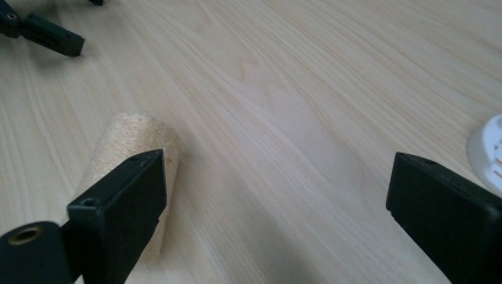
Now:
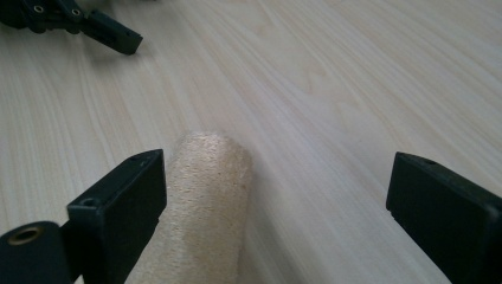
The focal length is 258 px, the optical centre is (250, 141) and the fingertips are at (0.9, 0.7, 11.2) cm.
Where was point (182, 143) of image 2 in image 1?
[109, 124]
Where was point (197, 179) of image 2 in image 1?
[117, 151]
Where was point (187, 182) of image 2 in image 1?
[109, 155]
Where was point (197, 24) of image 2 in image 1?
[140, 25]
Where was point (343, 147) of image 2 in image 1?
[271, 124]
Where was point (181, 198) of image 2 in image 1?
[103, 169]
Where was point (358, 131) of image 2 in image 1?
[284, 110]
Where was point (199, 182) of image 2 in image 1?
[119, 154]
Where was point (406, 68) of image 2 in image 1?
[330, 52]
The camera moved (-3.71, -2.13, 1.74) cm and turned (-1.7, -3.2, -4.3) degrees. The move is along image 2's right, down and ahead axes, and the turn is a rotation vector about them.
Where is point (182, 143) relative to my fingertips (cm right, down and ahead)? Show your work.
In image 1: (109, 124)
Lens distortion: small
Without the rotation = (109, 124) rotated by (1.7, 3.2, 4.3) degrees = (129, 107)
Parallax in x = 129 - 182 = -53 px
Pixels from centre = 129 - 250 = -121 px
Depth = (focal length × move right - pixels from centre × move ahead) / parallax = (258 × (-3.71) - (-121) × 1.74) / (-53) = (-957.18 - (-210.54)) / (-53) = -746.64 / (-53) = 14.1 cm
Right of the camera = (x - centre x) × depth / focal length = (182 - 250) × 14.1 / 258 = -3.7 cm
Down from the camera = (y - centre y) × depth / focal length = (143 - 141) × 14.1 / 258 = 0.1 cm
From the fingertips = (right, down, depth) - fingertips = (-3.7, 0.1, 14.1) - (0.9, 0.7, 11.2) = (-4.6, -0.6, 2.9) cm
Between the fingers? no
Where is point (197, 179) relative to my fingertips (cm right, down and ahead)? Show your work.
In image 1: (117, 151)
Lens distortion: small
Without the rotation = (117, 151) rotated by (1.7, 3.2, 4.3) degrees = (135, 134)
Parallax in x = 135 - 197 = -62 px
Pixels from centre = 135 - 250 = -115 px
Depth = (focal length × move right - pixels from centre × move ahead) / parallax = (258 × (-3.71) - (-115) × 1.74) / (-62) = (-957.18 - (-200.1)) / (-62) = -757.08 / (-62) = 12.2 cm
Right of the camera = (x - centre x) × depth / focal length = (197 - 250) × 12.2 / 258 = -2.5 cm
Down from the camera = (y - centre y) × depth / focal length = (179 - 141) × 12.2 / 258 = 1.8 cm
From the fingertips = (right, down, depth) - fingertips = (-2.5, 1.8, 12.2) - (0.9, 0.7, 11.2) = (-3.4, 1.1, 1.0) cm
Between the fingers? maybe
